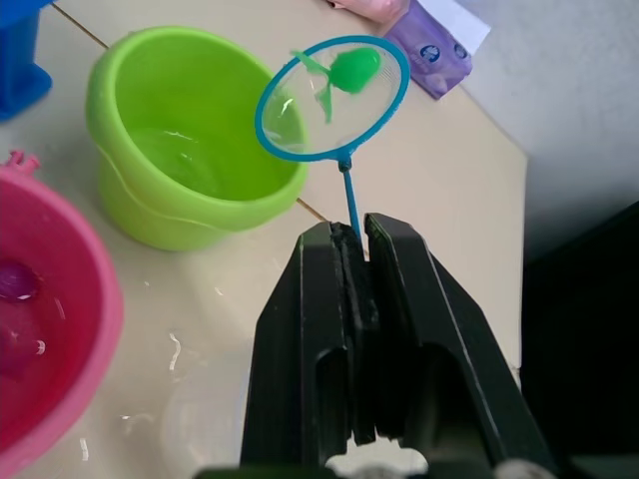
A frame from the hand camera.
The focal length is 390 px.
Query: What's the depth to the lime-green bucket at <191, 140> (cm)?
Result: approx. 26.5cm
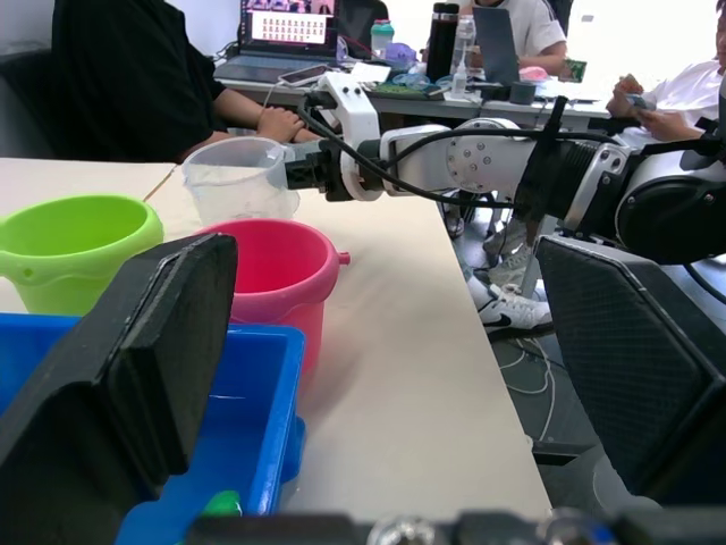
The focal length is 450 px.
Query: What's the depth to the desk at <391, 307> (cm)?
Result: approx. 40.2cm
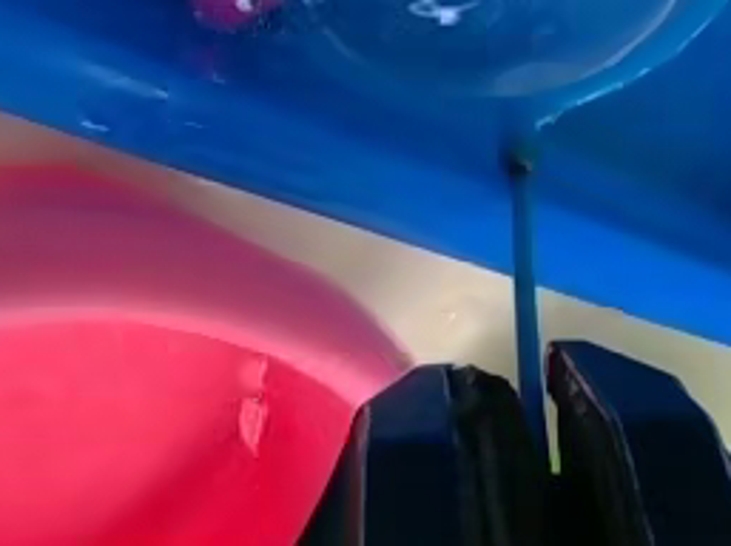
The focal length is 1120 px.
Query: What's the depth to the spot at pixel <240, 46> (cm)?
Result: approx. 15.5cm
